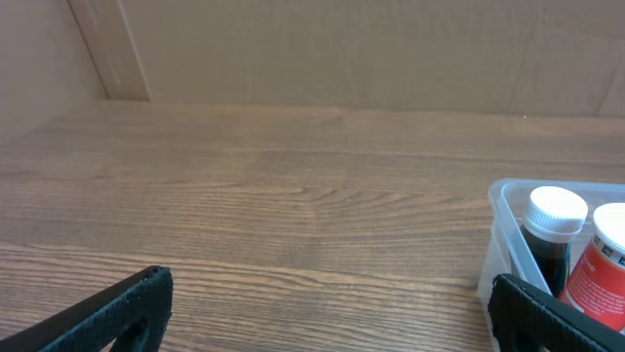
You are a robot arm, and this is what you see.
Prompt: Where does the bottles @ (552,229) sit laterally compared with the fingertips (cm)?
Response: right by 12.6 centimeters

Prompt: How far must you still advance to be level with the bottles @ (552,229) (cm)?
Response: 8.3 centimeters

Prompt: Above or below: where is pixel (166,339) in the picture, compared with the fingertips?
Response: below

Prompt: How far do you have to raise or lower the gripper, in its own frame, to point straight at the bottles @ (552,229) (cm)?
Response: down by 4.2 centimeters

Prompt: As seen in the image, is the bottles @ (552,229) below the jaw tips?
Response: no

